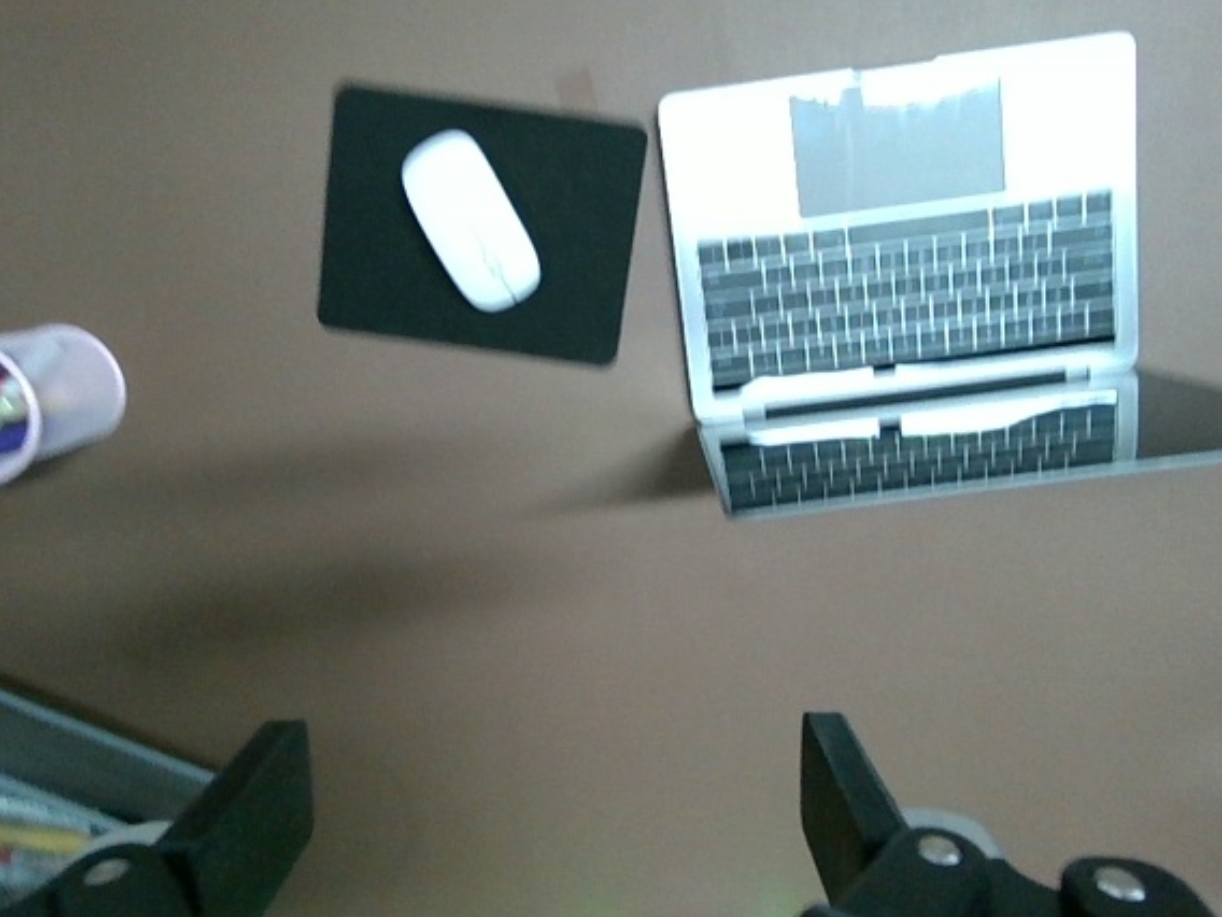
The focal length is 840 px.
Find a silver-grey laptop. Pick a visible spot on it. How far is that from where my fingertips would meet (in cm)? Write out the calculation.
Where the fingertips would meet: at (561, 735), depth ≈ 16.4 cm
Silver-grey laptop: at (911, 233), depth ≈ 54.3 cm
Forward = object depth - fingertip depth = 54.3 - 16.4 = 37.9 cm
Right of the fingertips ≈ 20.5 cm
Down from the fingertips ≈ -18.4 cm
Distance = √(forward² + right² + down²) = √(37.9² + 20.5² + (-18.4)²) = 46.9 cm
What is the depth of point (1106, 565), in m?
0.59
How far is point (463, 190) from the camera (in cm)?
53.0
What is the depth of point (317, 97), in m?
0.54
